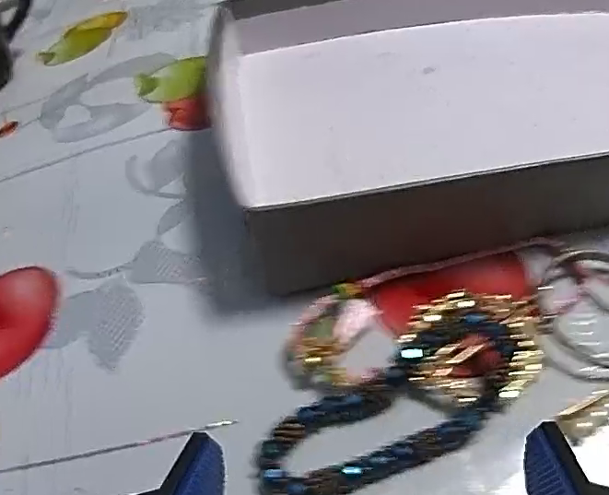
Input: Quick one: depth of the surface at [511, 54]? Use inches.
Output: 11 inches.
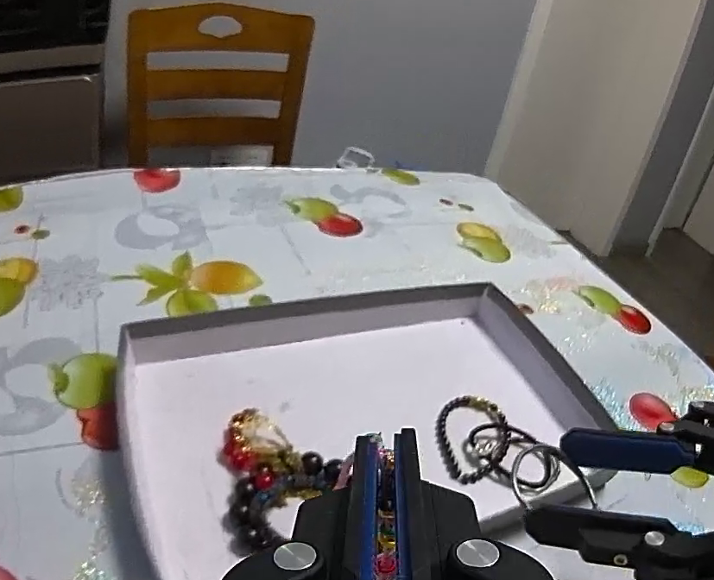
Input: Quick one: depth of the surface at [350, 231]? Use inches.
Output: 22 inches.
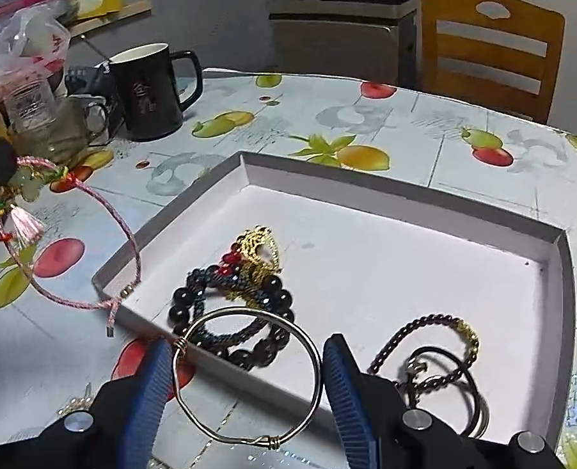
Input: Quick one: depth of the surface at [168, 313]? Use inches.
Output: 10 inches.
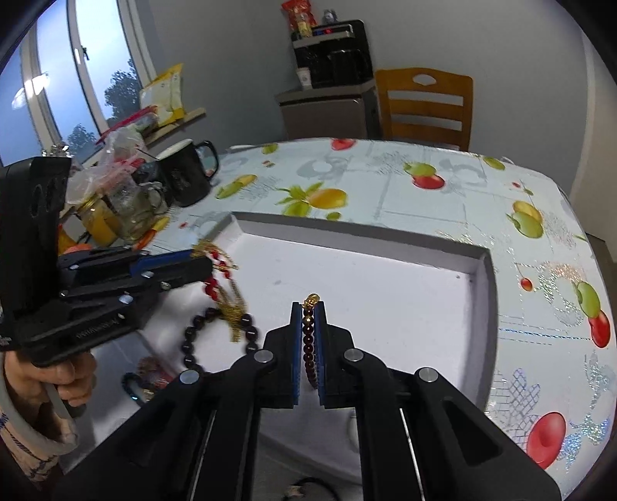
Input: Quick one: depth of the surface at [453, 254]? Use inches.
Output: 7 inches.
